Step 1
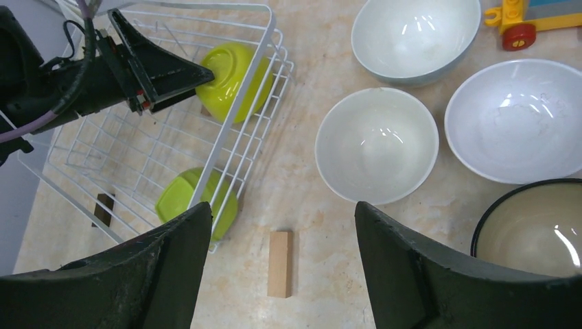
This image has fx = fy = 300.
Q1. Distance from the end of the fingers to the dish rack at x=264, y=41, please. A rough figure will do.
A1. Around 217 millimeters.

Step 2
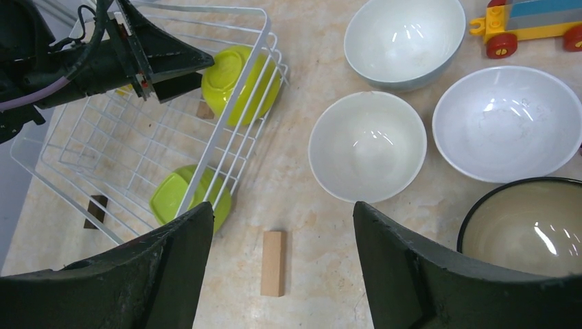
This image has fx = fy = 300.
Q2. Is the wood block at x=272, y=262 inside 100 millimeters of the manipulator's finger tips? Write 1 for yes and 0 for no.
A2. 0

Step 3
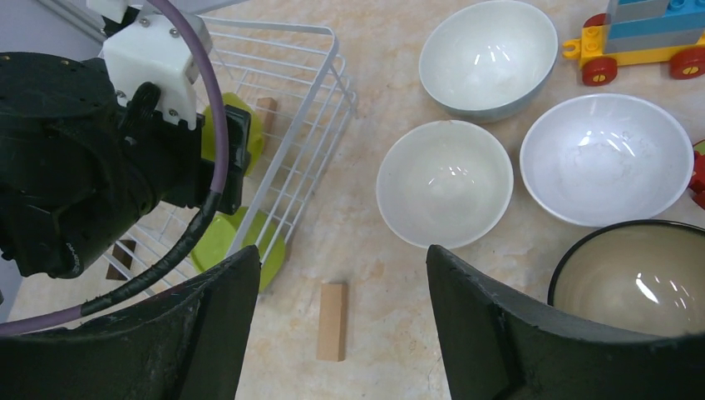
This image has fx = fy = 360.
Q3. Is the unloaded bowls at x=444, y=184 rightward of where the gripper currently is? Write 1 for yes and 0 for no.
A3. 1

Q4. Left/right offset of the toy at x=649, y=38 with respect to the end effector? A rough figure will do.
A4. Right 248 millimeters.

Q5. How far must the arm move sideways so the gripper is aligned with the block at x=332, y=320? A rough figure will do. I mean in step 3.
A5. Left 16 millimeters.

